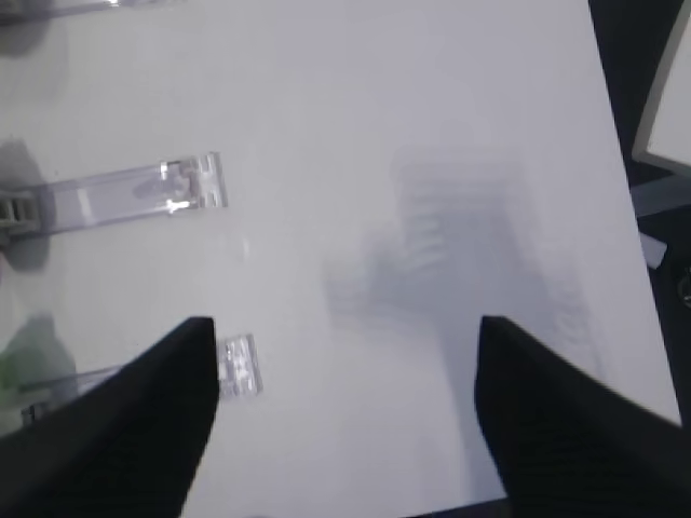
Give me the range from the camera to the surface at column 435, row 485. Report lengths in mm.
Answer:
344 millimetres.
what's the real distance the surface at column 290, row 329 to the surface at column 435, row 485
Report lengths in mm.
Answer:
137 millimetres.
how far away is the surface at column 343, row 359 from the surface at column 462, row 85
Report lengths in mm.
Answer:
201 millimetres.
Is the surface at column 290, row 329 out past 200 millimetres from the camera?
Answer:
Yep.
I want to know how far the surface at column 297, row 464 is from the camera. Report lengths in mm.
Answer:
342 millimetres.
